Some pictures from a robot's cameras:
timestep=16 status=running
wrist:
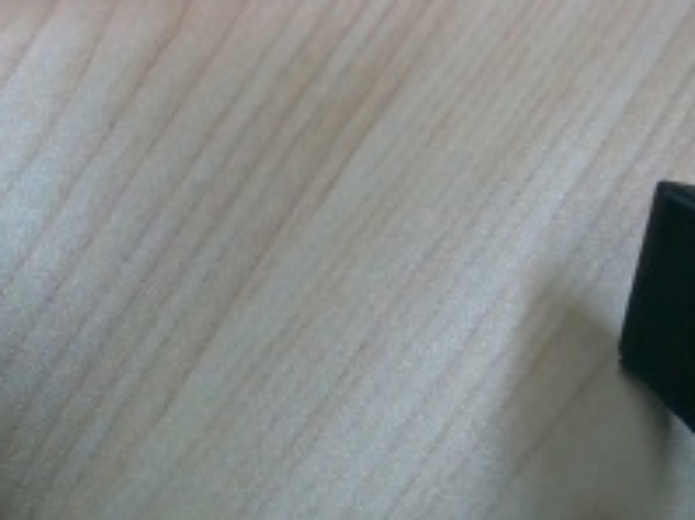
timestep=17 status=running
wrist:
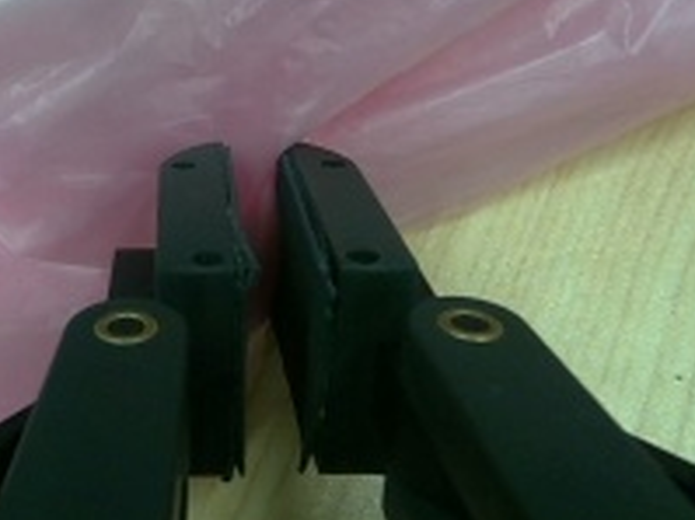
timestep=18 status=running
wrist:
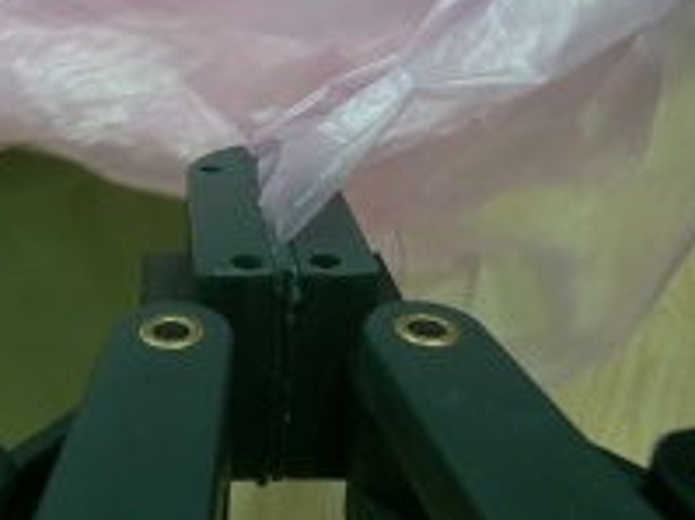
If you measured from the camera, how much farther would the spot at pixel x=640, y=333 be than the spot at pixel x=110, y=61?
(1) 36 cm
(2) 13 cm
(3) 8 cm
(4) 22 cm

4

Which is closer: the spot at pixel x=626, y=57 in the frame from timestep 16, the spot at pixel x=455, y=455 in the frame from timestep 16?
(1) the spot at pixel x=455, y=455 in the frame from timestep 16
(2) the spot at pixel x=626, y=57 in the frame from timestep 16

1

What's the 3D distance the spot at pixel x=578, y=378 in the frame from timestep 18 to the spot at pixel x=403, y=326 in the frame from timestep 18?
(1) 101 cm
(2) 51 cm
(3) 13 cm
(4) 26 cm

4

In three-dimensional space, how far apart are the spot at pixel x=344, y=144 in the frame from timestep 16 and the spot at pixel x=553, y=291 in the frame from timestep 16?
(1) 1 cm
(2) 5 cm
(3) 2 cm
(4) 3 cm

4

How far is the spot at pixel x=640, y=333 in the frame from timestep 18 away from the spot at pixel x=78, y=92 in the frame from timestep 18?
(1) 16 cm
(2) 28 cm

2

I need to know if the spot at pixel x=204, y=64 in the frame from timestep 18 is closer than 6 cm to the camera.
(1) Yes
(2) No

2

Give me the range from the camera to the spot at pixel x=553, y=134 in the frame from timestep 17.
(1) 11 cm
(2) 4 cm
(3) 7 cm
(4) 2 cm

1

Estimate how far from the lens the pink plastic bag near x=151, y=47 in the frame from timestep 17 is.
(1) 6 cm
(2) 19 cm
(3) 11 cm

3

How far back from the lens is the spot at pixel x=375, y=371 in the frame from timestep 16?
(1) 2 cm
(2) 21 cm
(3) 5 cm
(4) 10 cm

4

